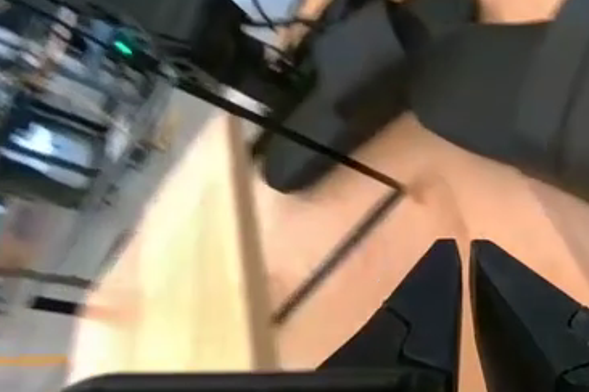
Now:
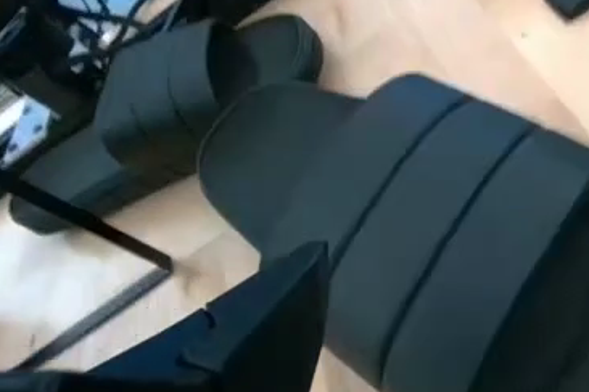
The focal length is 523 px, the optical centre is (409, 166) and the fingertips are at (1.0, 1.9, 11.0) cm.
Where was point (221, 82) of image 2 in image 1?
[406, 43]
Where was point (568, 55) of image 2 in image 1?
out of view
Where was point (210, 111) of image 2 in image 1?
[403, 67]
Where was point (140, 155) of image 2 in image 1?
[358, 110]
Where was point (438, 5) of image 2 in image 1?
out of view
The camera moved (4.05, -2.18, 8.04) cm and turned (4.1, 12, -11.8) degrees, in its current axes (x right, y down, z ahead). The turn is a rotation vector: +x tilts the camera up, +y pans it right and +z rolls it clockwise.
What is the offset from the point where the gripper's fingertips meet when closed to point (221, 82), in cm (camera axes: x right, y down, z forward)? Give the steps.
Same point in image 1: (406, 43)
Lens distortion: small
Without the rotation = (406, 43) rotated by (-4.1, -12, 11.8) degrees = (318, 71)
Disparity in x = 318 - 221 = 97 px
Pixels from centre = 318 - 409 = -91 px
Depth = (focal length * move right - pixels from centre * move ahead) / disparity = (523 * 4.05 - (-91) * 8.04) / 97 = (2118.15 - (-731.64)) / 97 = 2849.79 / 97 = 29.4 cm
Right of the camera = (x - centre x) * depth / focal length = (221 - 409) * 29.4 / 523 = -10.6 cm
Down from the camera = (y - centre y) * depth / focal length = (82 - 166) * 29.4 / 523 = -4.7 cm
From the fingertips = (right, down, depth) - fingertips = (-10.6, -4.7, 29.4) - (1.0, 1.9, 11.0) = (-11.6, -6.6, 18.4) cm
If I closed now, would that point be between the fingertips? no
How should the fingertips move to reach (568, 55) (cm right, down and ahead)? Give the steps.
Same point in image 1: out of view, so can't triangulate
Depth ≈ 22.2 cm
Right of the camera = (x - centre x) * depth / focal length = (568 - 409) * 22.2 / 523 = 6.7 cm
Down from the camera = (y - centre y) * depth / focal length = (55 - 166) * 22.2 / 523 = -4.7 cm
From the fingertips = (right, down, depth) - fingertips = (6.7, -4.7, 22.2) - (1.0, 1.9, 11.0) = (5.7, -6.6, 11.2) cm
If I closed now, would that point be between the fingertips? no
